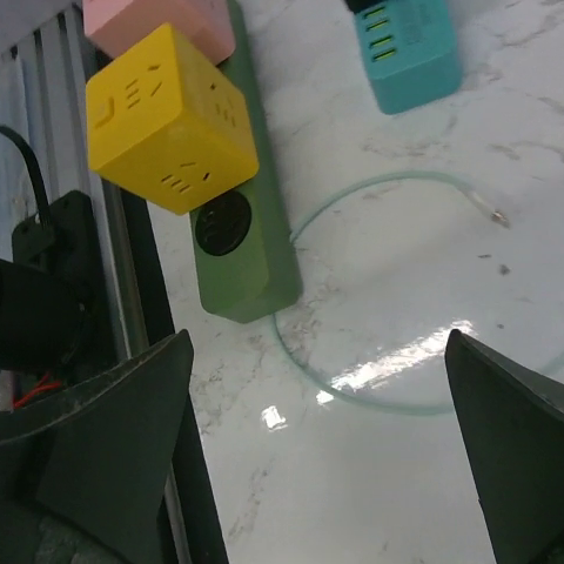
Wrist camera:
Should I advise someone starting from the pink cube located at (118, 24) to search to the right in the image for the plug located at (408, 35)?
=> Yes.
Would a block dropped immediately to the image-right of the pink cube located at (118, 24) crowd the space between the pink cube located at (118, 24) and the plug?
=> Yes.
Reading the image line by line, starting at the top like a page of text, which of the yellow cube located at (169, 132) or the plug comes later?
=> The yellow cube.
